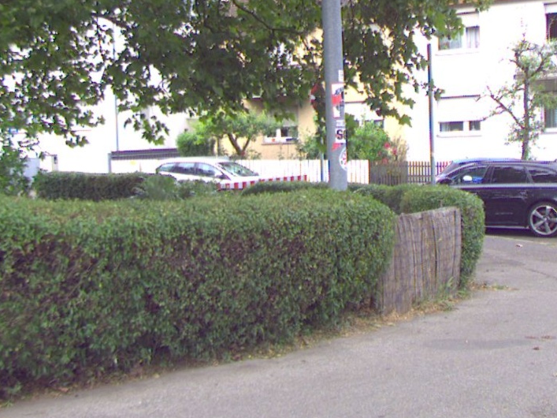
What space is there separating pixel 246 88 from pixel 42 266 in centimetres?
743

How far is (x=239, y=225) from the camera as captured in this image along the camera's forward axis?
16.4ft

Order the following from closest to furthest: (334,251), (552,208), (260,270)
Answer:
1. (260,270)
2. (334,251)
3. (552,208)

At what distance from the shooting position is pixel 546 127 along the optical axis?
80.1ft

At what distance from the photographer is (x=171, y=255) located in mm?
4740

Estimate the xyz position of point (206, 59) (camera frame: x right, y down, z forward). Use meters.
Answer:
(-0.93, -1.87, 10.07)

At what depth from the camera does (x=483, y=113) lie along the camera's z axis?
1083 inches

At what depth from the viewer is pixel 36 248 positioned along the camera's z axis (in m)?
4.17

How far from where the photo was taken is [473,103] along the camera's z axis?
27706 mm

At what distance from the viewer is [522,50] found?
2312cm

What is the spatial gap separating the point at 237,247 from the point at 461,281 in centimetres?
357

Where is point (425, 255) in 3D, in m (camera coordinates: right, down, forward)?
(1.38, 0.42, 7.40)

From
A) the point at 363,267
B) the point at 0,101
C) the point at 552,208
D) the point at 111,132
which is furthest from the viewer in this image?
the point at 111,132

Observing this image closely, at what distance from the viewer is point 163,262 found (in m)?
4.67

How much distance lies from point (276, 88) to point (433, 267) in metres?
4.44

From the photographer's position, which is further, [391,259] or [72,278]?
[391,259]

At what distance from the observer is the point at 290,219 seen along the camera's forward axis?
17.5 feet

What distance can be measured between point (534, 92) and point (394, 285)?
21.6m

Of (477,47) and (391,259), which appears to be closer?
(391,259)

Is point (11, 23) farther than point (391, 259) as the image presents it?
Yes

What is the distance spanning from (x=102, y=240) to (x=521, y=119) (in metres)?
21.5

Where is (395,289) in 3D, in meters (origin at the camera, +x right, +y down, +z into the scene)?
(1.01, 0.67, 6.86)

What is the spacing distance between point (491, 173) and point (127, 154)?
63.1ft
